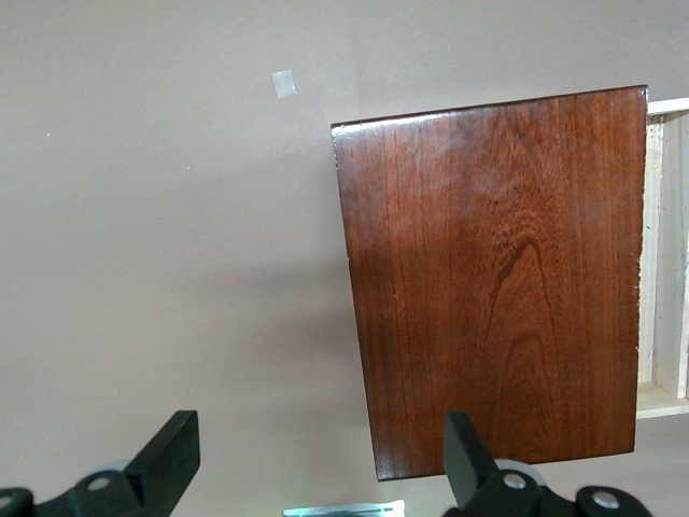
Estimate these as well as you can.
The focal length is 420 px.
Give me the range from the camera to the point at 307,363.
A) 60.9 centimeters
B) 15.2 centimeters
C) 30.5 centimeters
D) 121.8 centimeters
A
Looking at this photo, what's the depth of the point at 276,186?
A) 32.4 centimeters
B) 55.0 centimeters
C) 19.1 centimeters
B
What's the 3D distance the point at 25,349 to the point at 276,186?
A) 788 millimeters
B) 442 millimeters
B
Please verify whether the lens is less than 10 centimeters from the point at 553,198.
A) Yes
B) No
B
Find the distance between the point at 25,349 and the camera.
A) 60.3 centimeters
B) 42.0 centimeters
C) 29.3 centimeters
A
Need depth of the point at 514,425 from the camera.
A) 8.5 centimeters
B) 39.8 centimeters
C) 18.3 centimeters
B
